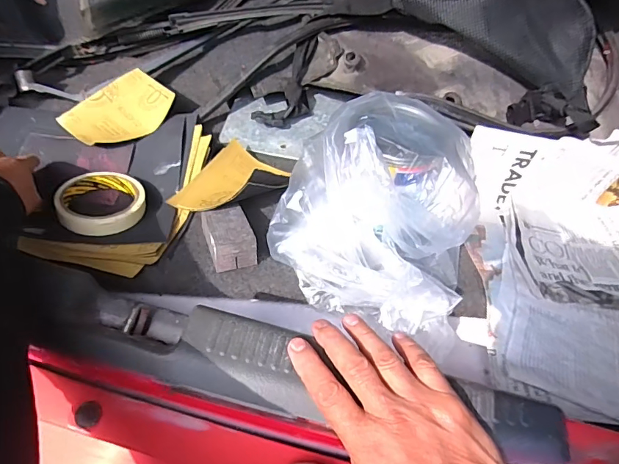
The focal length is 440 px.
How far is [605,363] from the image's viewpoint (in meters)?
0.44

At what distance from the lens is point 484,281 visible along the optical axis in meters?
0.47

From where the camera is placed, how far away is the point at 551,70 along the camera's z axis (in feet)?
1.95

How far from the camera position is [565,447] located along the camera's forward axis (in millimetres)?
317

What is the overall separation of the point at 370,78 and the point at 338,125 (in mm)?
180

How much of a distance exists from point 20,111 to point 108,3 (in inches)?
7.72

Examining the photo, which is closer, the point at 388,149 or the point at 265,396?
the point at 265,396

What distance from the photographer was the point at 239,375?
0.32m

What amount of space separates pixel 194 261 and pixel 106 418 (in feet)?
0.58

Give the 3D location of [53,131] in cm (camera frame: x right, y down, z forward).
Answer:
(-34.5, -13.5, 57.6)

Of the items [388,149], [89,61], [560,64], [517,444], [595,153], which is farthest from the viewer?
[89,61]

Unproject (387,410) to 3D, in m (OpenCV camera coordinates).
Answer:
(0.050, 0.116, 0.292)

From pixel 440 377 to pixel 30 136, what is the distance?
1.871 ft

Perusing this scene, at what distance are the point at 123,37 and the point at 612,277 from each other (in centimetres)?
73.4

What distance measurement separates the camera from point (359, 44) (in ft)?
2.14

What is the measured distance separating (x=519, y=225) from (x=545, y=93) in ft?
0.66

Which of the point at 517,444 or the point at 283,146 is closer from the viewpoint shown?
the point at 517,444

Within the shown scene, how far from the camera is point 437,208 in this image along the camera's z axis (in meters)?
0.44

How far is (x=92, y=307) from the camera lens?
0.36 metres

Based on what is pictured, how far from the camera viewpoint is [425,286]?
374 mm

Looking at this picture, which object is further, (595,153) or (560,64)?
(560,64)

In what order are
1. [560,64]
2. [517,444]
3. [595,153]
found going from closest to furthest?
[517,444] < [595,153] < [560,64]

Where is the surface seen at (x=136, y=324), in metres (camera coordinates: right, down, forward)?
(-0.145, 0.077, 0.366)
